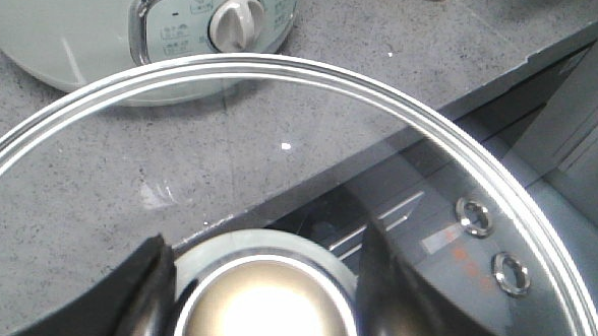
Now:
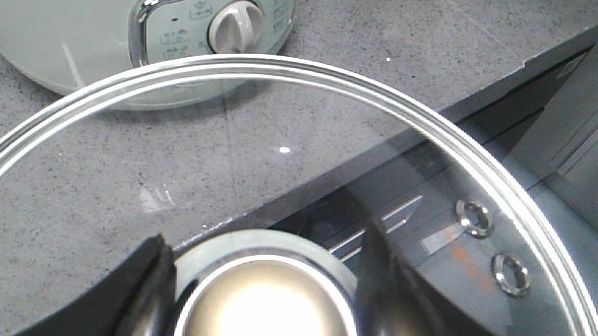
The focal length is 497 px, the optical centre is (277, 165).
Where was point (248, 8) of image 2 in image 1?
[250, 3]
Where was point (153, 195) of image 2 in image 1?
[153, 191]
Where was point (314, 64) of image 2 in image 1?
[314, 63]
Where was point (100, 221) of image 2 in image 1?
[100, 218]
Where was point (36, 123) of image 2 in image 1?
[36, 122]
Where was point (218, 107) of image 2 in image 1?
[218, 102]
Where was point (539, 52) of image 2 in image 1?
[542, 47]
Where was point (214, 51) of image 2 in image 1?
[214, 46]
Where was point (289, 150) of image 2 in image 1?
[290, 146]
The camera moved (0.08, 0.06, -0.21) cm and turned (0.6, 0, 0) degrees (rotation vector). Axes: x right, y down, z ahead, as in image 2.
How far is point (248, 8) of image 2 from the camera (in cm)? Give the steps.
In image 1: (250, 3)
Lens distortion: small
Corrected for the turn = (250, 3) rotated by (-0.6, 0, 0) degrees = (250, 9)
Disparity in x = 250 - 248 = 2 px, too small to triangulate
Depth by eye ≈ 31.2 cm
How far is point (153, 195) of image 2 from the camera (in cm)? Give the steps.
In image 1: (153, 191)
Lens distortion: small
Corrected for the turn = (153, 191) rotated by (-0.6, 0, 0) degrees = (153, 196)
Disparity in y = 196 - 195 = 1 px, too small to triangulate
Depth by eye ≈ 35.3 cm
